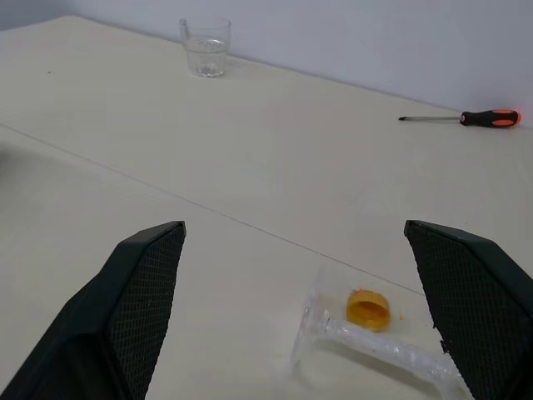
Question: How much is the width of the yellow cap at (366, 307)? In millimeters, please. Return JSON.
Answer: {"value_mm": 34}

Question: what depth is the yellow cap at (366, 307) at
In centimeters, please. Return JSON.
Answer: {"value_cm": 24.4}

